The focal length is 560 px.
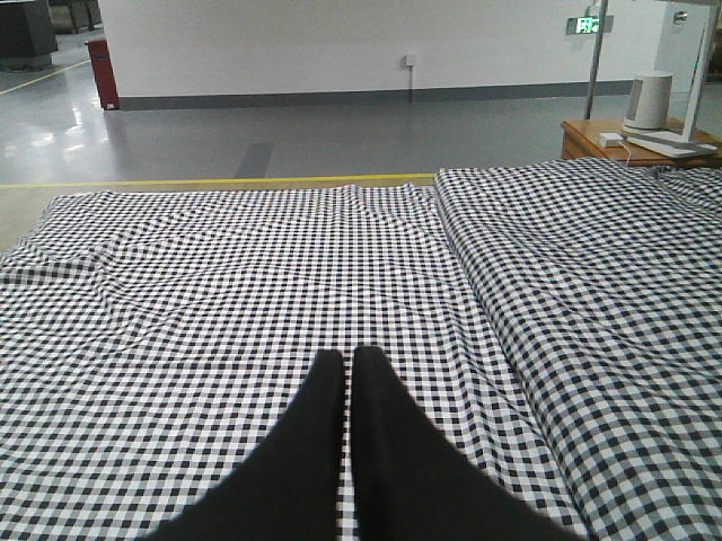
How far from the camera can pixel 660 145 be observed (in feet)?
5.54

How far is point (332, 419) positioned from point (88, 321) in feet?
3.24

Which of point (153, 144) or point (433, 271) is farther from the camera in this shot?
point (153, 144)

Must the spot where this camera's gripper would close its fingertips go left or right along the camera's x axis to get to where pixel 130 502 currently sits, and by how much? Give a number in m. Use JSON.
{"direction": "left", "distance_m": 0.239}

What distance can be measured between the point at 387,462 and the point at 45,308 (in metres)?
1.09

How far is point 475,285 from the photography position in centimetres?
98.1

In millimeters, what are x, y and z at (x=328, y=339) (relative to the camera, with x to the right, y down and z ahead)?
(-31, 147, 885)

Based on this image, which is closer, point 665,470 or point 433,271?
point 665,470

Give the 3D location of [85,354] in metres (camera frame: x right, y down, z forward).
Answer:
(-0.411, 0.167, 0.881)

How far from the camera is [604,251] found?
37.87 inches

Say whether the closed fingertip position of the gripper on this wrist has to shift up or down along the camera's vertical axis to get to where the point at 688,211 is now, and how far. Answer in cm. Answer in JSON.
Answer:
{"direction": "up", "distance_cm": 9.9}

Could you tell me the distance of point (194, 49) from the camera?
4.50m

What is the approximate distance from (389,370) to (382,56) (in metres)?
4.70

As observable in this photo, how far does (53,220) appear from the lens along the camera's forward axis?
4.518ft

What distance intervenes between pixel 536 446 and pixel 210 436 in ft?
1.30

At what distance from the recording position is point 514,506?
0.211 feet

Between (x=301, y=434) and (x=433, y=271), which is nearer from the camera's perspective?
(x=301, y=434)

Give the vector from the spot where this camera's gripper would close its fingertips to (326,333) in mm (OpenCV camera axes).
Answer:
(-35, 108, 781)

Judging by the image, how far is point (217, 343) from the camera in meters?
0.88

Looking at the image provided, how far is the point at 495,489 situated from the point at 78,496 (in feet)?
2.26

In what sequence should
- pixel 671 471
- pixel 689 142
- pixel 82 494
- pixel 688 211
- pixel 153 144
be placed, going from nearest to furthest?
pixel 671 471 → pixel 82 494 → pixel 688 211 → pixel 689 142 → pixel 153 144

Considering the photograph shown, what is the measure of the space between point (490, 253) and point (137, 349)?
2.014 ft

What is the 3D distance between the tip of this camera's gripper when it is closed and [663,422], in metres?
0.60

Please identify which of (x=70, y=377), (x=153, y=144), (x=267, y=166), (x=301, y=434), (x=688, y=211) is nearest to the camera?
(x=301, y=434)

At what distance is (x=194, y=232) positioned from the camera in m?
1.27

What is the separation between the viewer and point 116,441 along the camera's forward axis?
2.299ft

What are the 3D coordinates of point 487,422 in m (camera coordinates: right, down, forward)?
(0.176, 0.220, 0.708)
